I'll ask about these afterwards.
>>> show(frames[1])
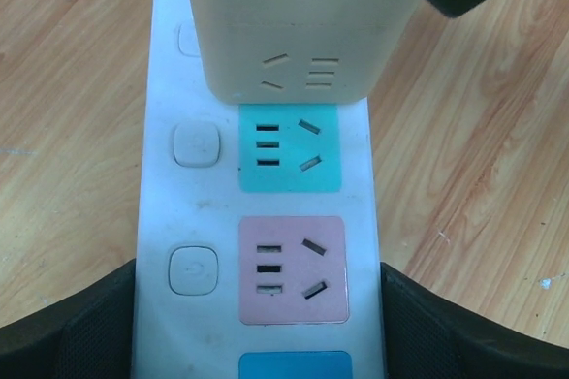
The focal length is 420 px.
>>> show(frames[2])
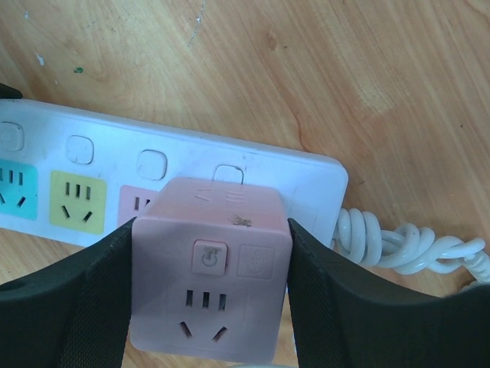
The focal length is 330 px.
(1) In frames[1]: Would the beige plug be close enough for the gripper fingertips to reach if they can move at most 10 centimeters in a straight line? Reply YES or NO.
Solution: YES
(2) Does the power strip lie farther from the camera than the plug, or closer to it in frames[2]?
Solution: Farther
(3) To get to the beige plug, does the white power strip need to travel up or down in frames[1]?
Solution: Up
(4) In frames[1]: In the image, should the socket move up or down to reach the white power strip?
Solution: Down
